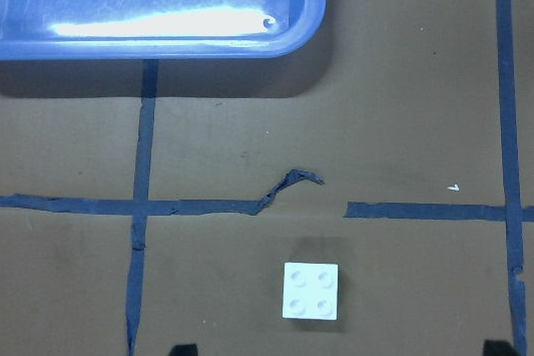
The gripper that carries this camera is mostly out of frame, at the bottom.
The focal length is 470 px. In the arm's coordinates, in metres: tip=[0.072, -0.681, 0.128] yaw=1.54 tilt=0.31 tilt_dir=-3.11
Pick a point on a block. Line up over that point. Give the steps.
Block: at (309, 281)
Where the gripper would land: (330, 322)
Gap right in the picture ≈ -0.012 m
Gap up in the picture ≈ 0.024 m
Picture right, in the arm's axes = (cos(yaw), sin(yaw)) = (cos(1.54), sin(1.54)) = (0.031, 1.000)
Picture up, in the arm's axes = (-sin(yaw), cos(yaw)) = (-1.000, 0.031)
Move = gap right * picture right + gap up * picture up = -0.012 * (0.031, 1.000) + 0.024 * (-1.000, 0.031) = (-0.024, -0.011) m
Goal = tip + move = (0.072, -0.681) + (-0.024, -0.011) = (0.048, -0.692) m
Length of the move = sqrt((-0.024)^2 + (-0.011)^2) = 0.026 m
Lined up already (within 0.02 m)? 0.026 >= 0.02, so no
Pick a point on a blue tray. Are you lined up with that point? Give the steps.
Blue tray: at (55, 0)
Where the gripper would land: (330, 322)
Gap right in the picture ≈ -0.187 m
Gap up in the picture ≈ 0.222 m
Picture right, in the arm's axes = (cos(yaw), sin(yaw)) = (cos(1.54), sin(1.54)) = (0.031, 1.000)
Picture up, in the arm's axes = (-sin(yaw), cos(yaw)) = (-1.000, 0.031)
Move = gap right * picture right + gap up * picture up = -0.187 * (0.031, 1.000) + 0.222 * (-1.000, 0.031) = (-0.228, -0.180) m
Goal = tip + move = (0.072, -0.681) + (-0.228, -0.180) = (-0.156, -0.861) m
Length of the move = sqrt((-0.228)^2 + (-0.180)^2) = 0.290 m
Lined up (within 0.02 m)? 0.290 >= 0.02, so no
